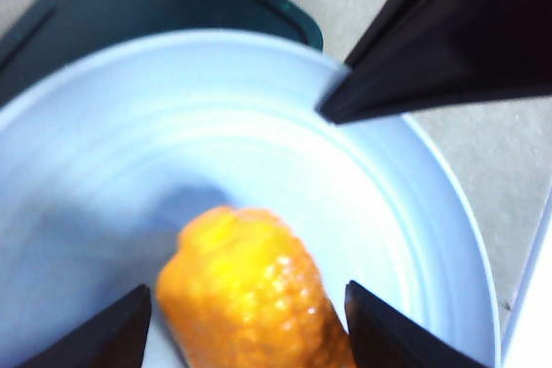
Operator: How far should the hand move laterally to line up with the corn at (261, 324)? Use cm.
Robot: 0.2 cm to the right
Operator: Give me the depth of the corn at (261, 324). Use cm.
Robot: 11.0 cm
